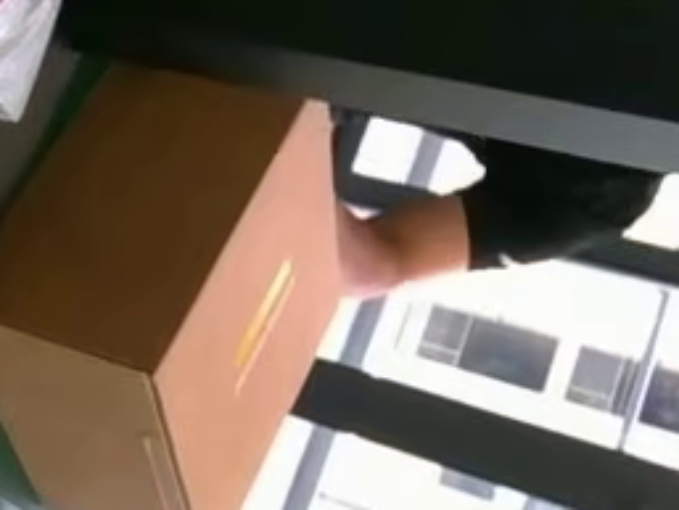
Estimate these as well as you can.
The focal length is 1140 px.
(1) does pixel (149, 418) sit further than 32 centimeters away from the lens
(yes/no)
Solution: yes
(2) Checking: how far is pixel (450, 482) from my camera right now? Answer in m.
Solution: 3.535
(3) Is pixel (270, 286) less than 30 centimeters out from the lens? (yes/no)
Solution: no
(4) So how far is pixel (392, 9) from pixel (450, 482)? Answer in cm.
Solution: 317.3
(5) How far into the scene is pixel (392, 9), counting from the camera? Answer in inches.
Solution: 18.6
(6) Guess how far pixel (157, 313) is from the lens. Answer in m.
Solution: 0.525
